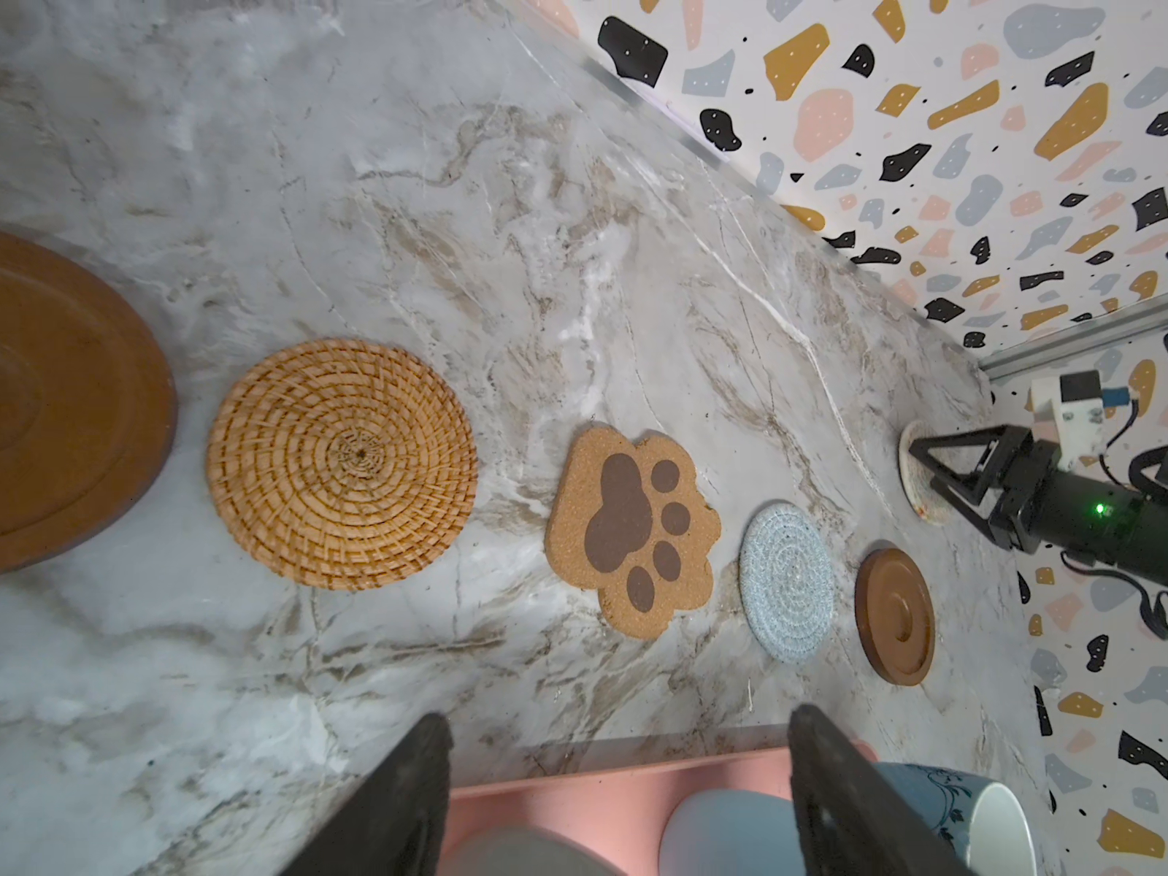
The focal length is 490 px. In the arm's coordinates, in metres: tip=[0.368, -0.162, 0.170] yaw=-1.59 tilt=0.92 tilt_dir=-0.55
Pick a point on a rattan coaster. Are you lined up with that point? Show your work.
Rattan coaster: at (342, 462)
Spot straight below the gripper: (411, 676)
Error right in the image ≈ -0.041 m
Error up in the image ≈ 0.084 m
Image right, in the arm's axes = (cos(yaw), sin(yaw)) = (cos(-1.59), sin(-1.59)) = (-0.019, -1.000)
Image up, in the arm's axes = (-sin(yaw), cos(yaw)) = (1.000, -0.019)
Move = error right · image right + error up · image up = -0.041 · (-0.019, -1.000) + 0.084 · (1.000, -0.019) = (0.085, 0.039) m
New position = tip + move = (0.368, -0.162) + (0.085, 0.039) = (0.453, -0.123) m
Length of the move = √(0.085² + 0.039²) = 0.094 m
Lined up (within 0.02 m)? 0.094 ≥ 0.02, so no
